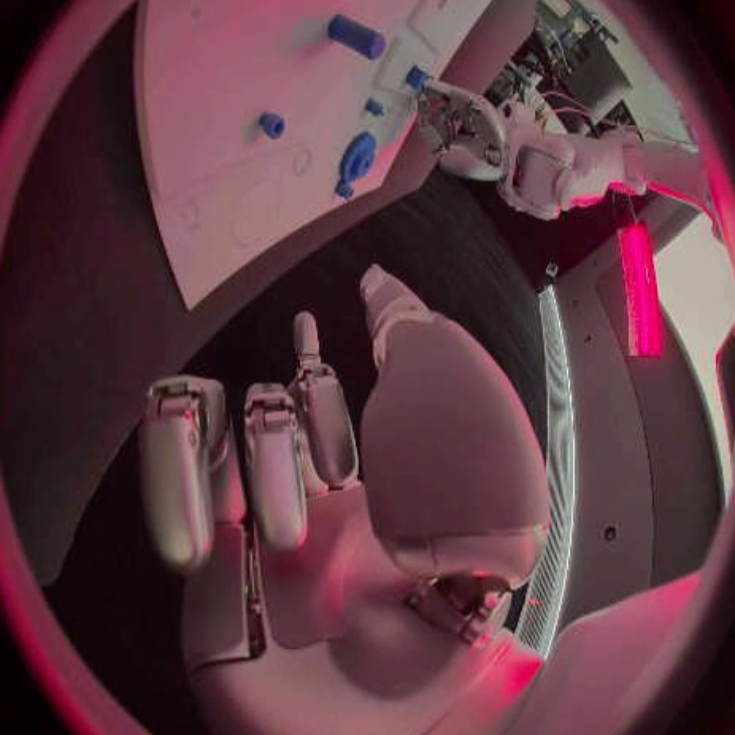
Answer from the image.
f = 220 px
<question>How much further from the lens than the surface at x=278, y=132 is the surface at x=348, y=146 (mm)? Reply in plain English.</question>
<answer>108 millimeters.</answer>
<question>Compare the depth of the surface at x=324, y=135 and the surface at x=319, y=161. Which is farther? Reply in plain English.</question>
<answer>The surface at x=319, y=161 is the more distant one.</answer>
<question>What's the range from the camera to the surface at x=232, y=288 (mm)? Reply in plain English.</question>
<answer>Depth: 226 millimeters.</answer>
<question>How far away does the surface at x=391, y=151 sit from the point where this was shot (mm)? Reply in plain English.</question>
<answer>Estimated at 301 millimeters.</answer>
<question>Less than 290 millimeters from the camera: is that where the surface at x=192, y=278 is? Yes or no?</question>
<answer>Yes</answer>
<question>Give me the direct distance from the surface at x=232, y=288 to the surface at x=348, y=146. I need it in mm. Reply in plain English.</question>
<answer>My estimate is 200 millimeters.</answer>
